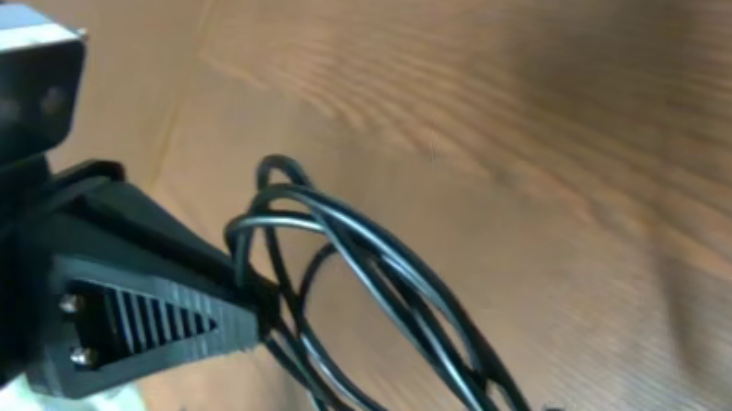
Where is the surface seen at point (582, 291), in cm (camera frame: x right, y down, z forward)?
(12.1, 4.8, 32.2)

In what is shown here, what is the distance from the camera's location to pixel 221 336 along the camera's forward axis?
20.5cm

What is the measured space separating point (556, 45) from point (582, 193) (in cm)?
10.4

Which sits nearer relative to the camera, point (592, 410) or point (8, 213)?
point (8, 213)

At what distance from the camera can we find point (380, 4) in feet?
1.83

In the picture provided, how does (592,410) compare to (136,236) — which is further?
(592,410)

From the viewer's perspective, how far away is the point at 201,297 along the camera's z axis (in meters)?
0.20

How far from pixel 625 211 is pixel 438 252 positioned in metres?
0.14

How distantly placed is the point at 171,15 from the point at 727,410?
890mm

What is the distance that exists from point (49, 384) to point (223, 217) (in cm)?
51.6

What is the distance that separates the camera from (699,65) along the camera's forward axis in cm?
30.0

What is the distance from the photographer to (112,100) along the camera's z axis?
932 mm

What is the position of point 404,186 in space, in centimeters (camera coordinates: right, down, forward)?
(3.1, -1.4, 47.0)

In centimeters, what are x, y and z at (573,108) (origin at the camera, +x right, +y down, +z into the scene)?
(12.5, -5.9, 35.7)

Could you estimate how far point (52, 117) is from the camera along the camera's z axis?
0.694 ft

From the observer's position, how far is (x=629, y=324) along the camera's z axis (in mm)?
295

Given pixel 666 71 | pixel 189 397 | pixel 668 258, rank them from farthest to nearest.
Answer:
pixel 189 397, pixel 666 71, pixel 668 258

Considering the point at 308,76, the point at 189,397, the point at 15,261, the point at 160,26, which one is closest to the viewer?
the point at 15,261

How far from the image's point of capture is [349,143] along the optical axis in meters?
0.55

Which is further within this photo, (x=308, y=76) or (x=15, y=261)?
(x=308, y=76)

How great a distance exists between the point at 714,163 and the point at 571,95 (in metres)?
0.10

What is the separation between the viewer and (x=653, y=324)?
285 millimetres

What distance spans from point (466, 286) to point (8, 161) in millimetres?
270
